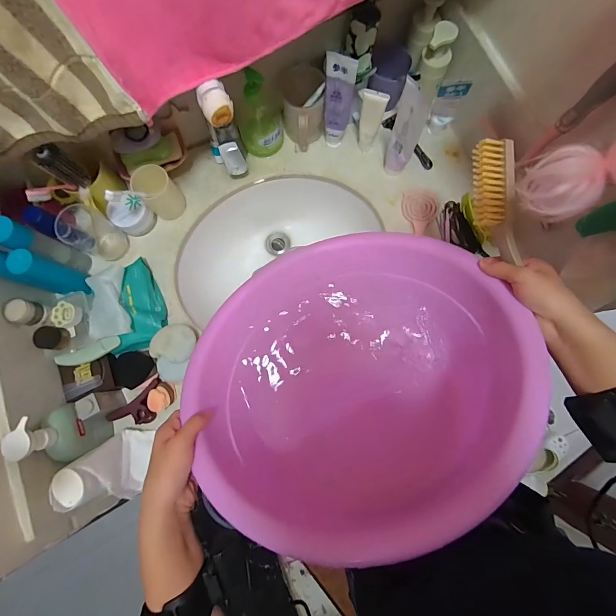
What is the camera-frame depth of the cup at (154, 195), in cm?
60.2
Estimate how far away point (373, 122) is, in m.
0.598
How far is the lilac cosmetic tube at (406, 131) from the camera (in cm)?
56.0
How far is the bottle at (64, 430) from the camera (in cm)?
49.4
